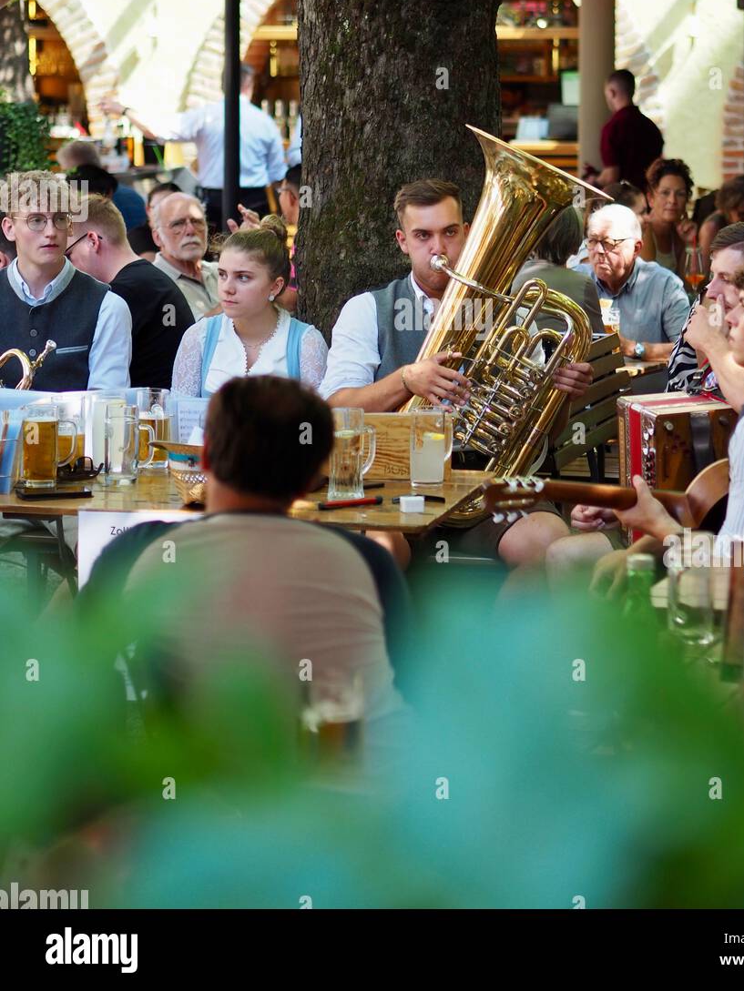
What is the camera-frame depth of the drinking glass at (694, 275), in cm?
771.9
